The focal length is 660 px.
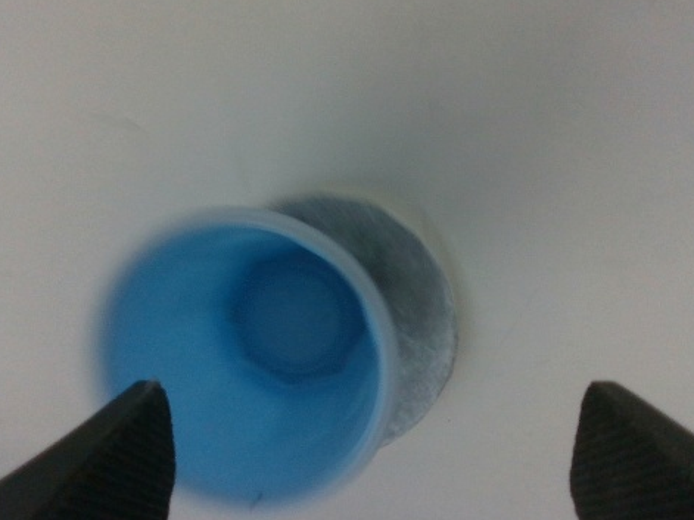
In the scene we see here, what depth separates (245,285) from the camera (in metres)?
0.223

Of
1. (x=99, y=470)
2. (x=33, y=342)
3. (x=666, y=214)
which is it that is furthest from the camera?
(x=33, y=342)

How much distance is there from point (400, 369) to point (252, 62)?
0.370 ft

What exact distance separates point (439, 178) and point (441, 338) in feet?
0.171

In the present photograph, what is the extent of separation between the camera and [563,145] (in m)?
0.215

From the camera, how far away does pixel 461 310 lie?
0.223 meters

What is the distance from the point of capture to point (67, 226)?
0.762 feet

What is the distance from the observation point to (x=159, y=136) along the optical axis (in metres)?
0.227

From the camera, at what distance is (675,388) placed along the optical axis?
22.0 centimetres

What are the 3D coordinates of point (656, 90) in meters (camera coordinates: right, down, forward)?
(0.096, -0.053, 0.211)

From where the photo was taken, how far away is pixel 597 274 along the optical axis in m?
0.219

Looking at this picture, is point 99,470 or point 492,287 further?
point 492,287

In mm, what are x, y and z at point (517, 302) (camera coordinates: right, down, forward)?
(56, 14, 222)

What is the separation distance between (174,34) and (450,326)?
0.133 m

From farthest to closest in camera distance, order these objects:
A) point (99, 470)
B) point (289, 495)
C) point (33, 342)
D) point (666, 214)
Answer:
point (33, 342) → point (666, 214) → point (289, 495) → point (99, 470)

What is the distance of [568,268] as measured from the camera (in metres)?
0.219

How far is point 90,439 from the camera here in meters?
0.093

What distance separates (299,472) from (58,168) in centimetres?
13.8

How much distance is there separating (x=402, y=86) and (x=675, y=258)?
103 millimetres

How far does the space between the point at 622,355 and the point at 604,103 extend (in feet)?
0.266

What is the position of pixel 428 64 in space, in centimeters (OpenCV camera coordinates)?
(2.6, -6.3, 21.6)

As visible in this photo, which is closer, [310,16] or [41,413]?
[310,16]

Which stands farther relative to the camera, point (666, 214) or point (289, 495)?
point (666, 214)
